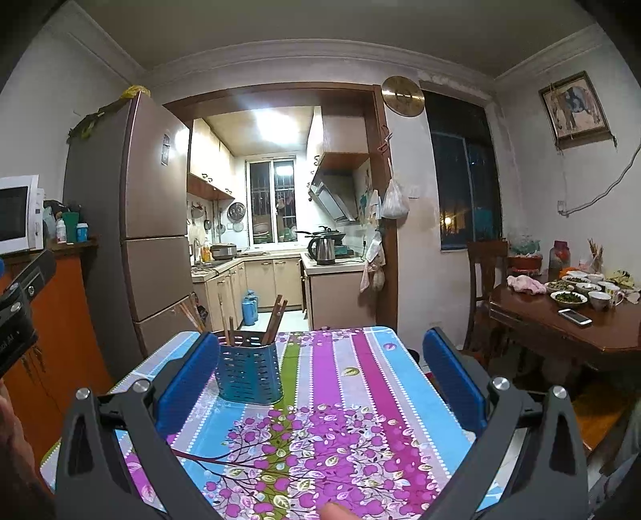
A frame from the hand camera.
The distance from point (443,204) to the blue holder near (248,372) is 5.8 ft.
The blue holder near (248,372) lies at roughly 1.4 ft from the camera.
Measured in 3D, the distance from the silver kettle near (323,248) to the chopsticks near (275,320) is 5.2 ft.
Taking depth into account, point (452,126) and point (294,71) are 4.5 ft apart.
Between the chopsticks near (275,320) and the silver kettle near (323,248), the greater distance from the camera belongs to the silver kettle.
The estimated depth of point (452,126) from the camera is 5.4 ft.
